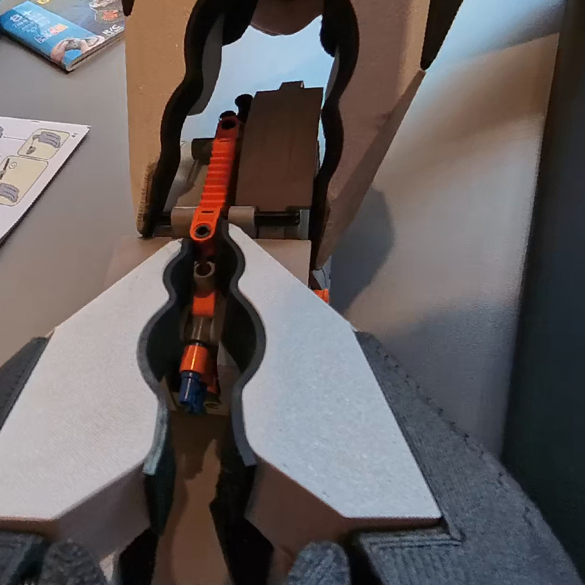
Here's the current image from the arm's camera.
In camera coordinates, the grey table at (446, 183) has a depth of 0.234m.
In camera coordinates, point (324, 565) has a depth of 0.060m.
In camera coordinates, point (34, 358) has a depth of 0.083m.
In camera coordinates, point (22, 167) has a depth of 0.264m.
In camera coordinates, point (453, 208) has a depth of 0.226m.
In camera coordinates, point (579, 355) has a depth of 0.166m.
